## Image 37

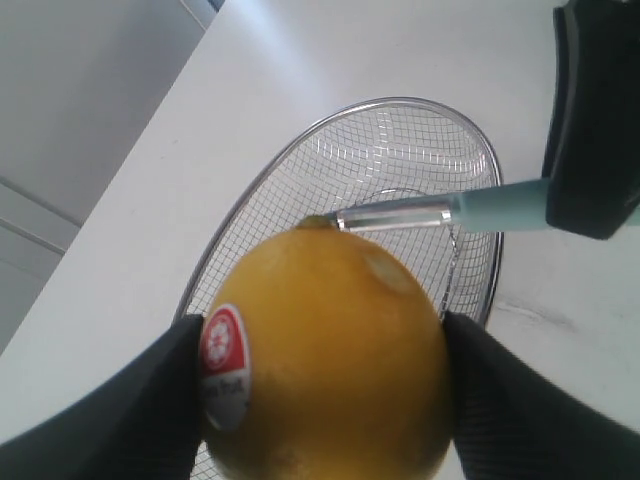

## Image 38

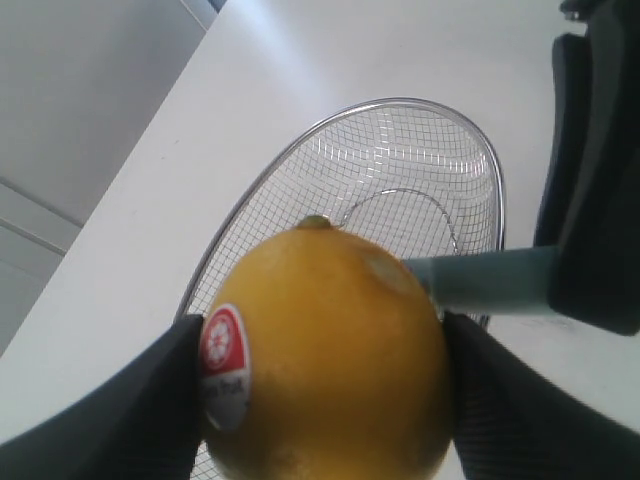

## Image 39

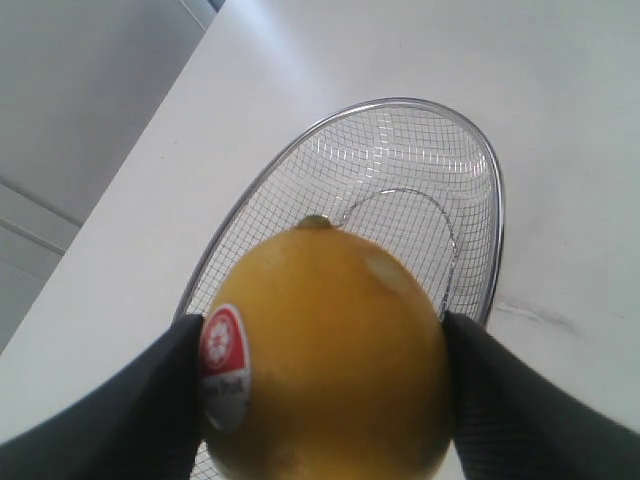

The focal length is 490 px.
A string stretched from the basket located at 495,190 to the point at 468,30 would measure 23.5 centimeters.
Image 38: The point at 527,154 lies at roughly 36.7 centimeters from the camera.
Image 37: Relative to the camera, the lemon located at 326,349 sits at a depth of 8.8 centimeters.
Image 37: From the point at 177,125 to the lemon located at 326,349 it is 57.6 centimeters.
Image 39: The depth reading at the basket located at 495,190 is 28.9 centimeters.
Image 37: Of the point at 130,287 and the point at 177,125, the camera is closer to the point at 130,287.
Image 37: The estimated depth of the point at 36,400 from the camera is 49.8 centimeters.
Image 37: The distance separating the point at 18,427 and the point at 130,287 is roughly 17.1 centimeters.
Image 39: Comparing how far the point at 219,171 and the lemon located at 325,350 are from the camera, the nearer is the lemon located at 325,350.
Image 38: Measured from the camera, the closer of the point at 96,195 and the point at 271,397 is the point at 271,397.
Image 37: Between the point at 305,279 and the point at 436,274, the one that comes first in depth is the point at 305,279.
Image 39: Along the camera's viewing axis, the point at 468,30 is 46.0 centimeters out.
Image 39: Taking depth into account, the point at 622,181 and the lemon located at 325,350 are 31.0 centimeters apart.
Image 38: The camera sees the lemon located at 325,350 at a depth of 8.8 centimeters.
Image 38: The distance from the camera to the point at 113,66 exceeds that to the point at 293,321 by 89.8 centimeters.
